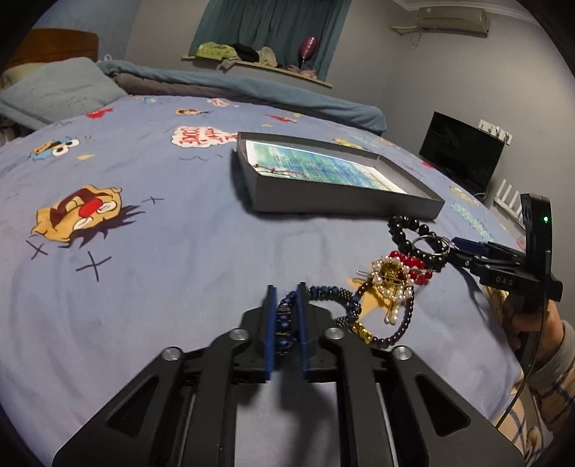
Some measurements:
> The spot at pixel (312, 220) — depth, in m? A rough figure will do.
0.21 meters
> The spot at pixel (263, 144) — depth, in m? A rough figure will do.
0.34 meters
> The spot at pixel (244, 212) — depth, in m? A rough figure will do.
0.20 meters
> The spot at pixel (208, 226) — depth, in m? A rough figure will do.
0.17 meters
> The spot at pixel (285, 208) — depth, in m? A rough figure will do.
0.20 meters
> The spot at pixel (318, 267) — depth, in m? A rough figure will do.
0.16 meters
